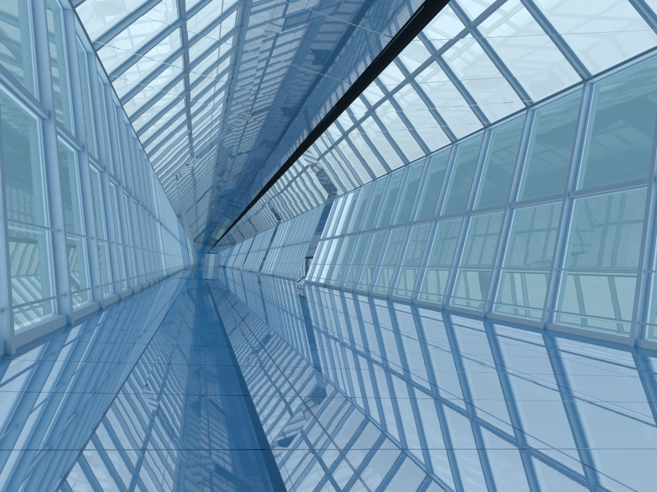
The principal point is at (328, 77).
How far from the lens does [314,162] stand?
16.2 m

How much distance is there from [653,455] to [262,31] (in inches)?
249

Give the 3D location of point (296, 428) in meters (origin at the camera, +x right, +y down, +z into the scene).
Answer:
(-0.15, 1.64, 2.53)

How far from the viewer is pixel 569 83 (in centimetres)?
1063

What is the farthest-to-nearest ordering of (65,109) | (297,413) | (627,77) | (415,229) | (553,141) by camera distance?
(627,77), (553,141), (415,229), (65,109), (297,413)

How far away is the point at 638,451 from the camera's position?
2.50 meters

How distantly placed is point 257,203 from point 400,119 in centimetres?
1681

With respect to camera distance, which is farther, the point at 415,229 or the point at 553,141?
the point at 553,141

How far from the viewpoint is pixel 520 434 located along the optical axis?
8.73 ft

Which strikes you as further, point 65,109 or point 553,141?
point 553,141

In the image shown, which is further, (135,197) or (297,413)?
(135,197)

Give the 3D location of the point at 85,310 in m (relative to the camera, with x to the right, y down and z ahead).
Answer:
(-2.98, 2.86, 6.64)

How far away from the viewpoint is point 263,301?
37.2 ft

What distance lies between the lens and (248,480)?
1878mm

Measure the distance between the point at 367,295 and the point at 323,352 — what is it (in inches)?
539

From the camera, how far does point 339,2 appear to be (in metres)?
6.49

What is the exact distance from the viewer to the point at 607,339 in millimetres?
7512

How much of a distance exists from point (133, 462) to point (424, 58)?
6.43 m

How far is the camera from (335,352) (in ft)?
16.1

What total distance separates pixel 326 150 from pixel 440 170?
25.0 meters

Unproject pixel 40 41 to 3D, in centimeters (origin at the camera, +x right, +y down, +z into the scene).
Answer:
(-349, -43, 659)

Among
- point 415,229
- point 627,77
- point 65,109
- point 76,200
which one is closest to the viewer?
point 76,200

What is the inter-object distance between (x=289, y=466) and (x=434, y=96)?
8.46m
